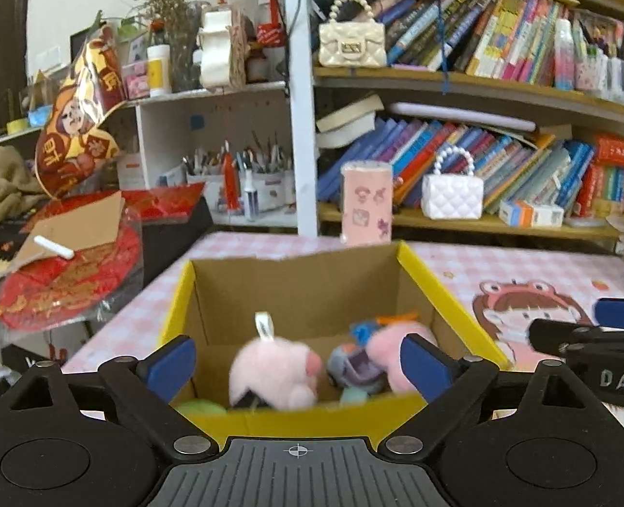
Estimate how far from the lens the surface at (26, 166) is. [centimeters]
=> The depth is 89.1cm.
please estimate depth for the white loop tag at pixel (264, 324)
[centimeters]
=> Roughly 28.0cm.
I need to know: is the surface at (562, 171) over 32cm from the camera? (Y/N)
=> Y
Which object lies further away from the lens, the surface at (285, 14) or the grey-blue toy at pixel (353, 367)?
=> Looks like the surface at (285, 14).
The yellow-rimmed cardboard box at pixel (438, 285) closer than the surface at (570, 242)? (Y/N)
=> Y
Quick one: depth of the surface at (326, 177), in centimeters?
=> Maybe 74.1cm.
